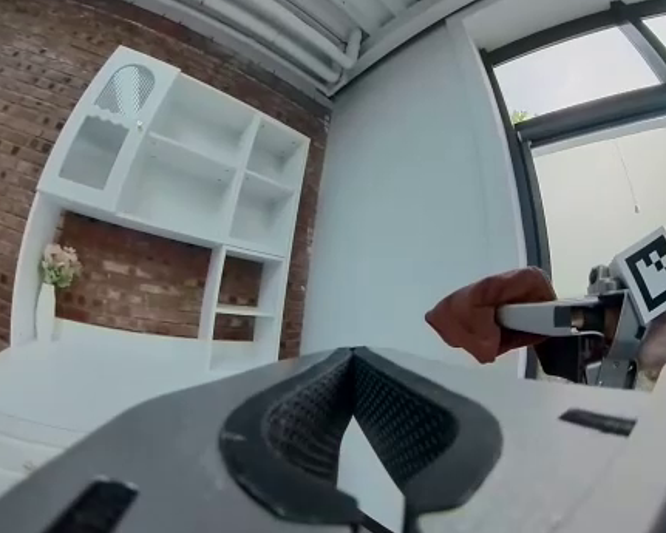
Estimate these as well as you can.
Need depth of the spot at pixel 149,346 from the camera. From the look of it, the spot at pixel 149,346 is 85.0 cm from the camera.
Give me the direct distance from the spot at pixel 382,332 to the spot at pixel 243,203. The vector from the spot at pixel 382,332 to the spot at pixel 243,203 has a length of 93.6 cm.
Depth of the spot at pixel 382,332 from the viewer? From the look of it, the spot at pixel 382,332 is 100.7 cm from the camera.
Quick one: depth of the spot at pixel 314,387? The spot at pixel 314,387 appears at a camera distance of 8.3 cm.
Distance of the spot at pixel 354,190 from the lens? The spot at pixel 354,190 sits 129.3 cm from the camera.
Find the depth of the spot at pixel 396,172. From the lens, the spot at pixel 396,172 is about 107.2 cm away.
I want to know how far the spot at pixel 383,263 is from the camera. From where the picture was taken, the spot at pixel 383,263 is about 105.7 cm away.
What distance is the spot at pixel 243,203 from the camera at? From the viewpoint of this photo, the spot at pixel 243,203 is 115.6 cm away.
